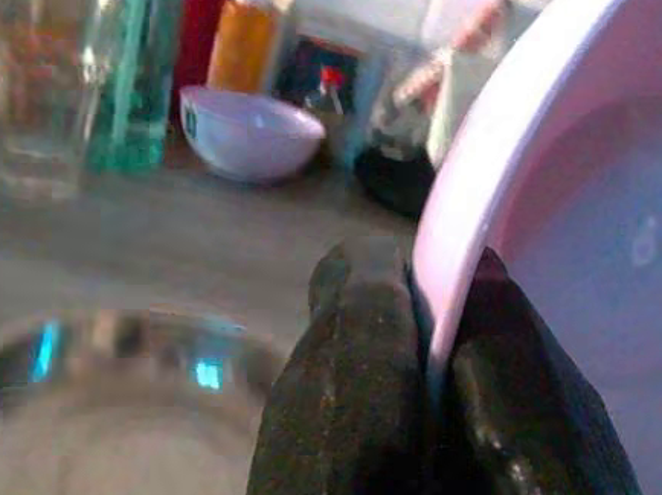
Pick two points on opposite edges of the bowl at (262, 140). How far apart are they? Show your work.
Real size ≈ 12.5 cm
Edges: (183, 129), (317, 148)
Size in the image = √((317 − 183)² + (148 − 129)²) = 135 px
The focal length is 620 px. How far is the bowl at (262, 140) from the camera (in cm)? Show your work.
Depth = focal length × real size / size in the image = 620 × 12.5 / 135 = 57.4 cm
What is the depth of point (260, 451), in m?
0.060
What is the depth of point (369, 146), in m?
0.651
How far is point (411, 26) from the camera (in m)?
0.714
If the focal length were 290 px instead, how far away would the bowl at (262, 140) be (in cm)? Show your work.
Depth = focal length × real size / size in the image = 290 × 12.5 / 135 = 26.9 cm
